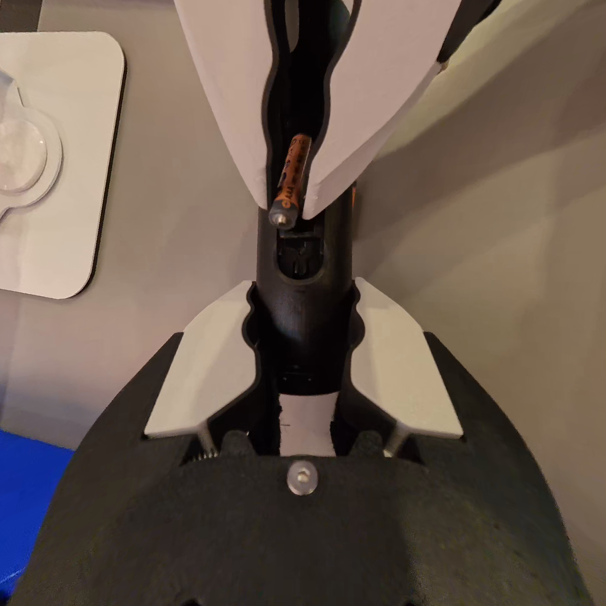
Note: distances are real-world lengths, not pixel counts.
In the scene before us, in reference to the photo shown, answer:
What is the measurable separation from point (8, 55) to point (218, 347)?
365 mm

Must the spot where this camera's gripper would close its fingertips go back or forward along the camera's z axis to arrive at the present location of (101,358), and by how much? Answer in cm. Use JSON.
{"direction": "forward", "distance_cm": 6.9}

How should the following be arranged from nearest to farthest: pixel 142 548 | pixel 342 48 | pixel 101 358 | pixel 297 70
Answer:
pixel 142 548, pixel 342 48, pixel 297 70, pixel 101 358

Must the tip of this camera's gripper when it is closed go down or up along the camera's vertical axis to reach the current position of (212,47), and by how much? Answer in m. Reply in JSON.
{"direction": "up", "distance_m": 0.054}

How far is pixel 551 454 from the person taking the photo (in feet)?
0.529

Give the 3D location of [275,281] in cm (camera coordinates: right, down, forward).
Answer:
(-1.1, -0.9, 10.6)

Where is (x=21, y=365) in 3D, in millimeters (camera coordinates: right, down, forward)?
(-248, 55, 223)

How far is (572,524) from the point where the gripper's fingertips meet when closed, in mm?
224

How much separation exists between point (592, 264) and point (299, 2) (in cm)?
21.6

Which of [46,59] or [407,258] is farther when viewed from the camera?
[46,59]

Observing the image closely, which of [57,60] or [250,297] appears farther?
[57,60]

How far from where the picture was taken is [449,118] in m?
0.176

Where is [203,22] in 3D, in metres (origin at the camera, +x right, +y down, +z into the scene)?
(-0.024, -0.067, 0.061)

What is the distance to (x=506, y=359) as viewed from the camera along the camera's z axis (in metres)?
0.167

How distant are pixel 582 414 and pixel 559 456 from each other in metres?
0.030

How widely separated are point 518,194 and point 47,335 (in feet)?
1.249

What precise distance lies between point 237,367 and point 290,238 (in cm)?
5.7

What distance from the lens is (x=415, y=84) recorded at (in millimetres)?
64

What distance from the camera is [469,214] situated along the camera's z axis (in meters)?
0.173

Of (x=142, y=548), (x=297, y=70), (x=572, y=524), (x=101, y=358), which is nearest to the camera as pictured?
(x=142, y=548)

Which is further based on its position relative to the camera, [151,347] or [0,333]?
[0,333]

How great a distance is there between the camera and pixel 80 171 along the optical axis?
0.706 ft

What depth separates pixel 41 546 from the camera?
1.72 inches

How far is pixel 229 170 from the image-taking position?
20.0 cm

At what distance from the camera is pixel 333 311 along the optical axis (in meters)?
0.106

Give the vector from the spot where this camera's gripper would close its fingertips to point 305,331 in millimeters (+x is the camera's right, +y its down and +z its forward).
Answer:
(0, 22, -40)
